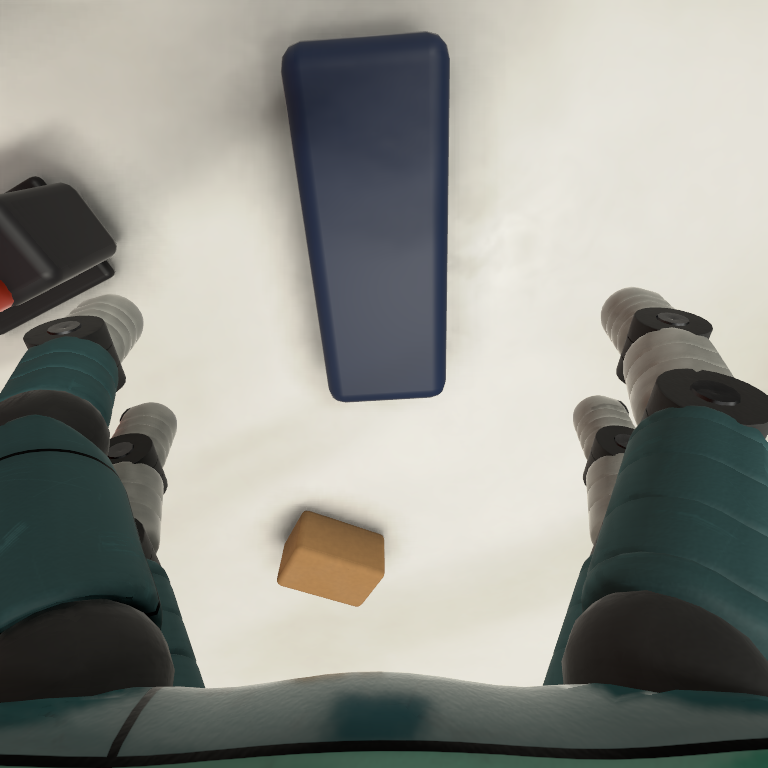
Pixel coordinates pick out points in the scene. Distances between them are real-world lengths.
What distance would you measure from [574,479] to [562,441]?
0.051 meters

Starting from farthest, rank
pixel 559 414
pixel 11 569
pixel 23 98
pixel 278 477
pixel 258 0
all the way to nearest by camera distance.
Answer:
pixel 278 477
pixel 559 414
pixel 23 98
pixel 258 0
pixel 11 569

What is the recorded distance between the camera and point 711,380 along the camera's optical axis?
0.255ft

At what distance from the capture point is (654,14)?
23.7cm

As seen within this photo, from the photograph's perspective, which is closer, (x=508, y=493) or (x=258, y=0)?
(x=258, y=0)

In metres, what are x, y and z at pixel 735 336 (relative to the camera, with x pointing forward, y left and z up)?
(0.338, -0.272, 0.037)

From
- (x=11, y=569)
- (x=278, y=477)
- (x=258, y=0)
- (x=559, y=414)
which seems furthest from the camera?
(x=278, y=477)

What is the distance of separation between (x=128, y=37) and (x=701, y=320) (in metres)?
0.310

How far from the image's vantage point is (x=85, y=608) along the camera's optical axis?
0.145 ft

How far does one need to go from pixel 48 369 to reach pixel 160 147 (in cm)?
24.4

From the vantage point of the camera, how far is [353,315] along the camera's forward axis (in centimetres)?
27.4

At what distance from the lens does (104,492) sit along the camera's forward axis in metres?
0.060

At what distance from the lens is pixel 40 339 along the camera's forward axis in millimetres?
96

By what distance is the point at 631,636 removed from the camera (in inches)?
1.61

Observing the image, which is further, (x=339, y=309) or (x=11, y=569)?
(x=339, y=309)

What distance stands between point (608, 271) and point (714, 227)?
2.79 inches

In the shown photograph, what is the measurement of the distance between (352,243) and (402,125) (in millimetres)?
65

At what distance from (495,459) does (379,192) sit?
260mm

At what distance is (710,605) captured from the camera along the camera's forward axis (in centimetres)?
4.3

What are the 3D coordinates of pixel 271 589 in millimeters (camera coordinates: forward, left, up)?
(497, 128, -234)

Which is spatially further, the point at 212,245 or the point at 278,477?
the point at 278,477

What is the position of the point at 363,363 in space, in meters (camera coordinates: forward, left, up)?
(0.292, 0.014, 0.014)

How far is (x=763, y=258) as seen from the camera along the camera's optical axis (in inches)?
12.08
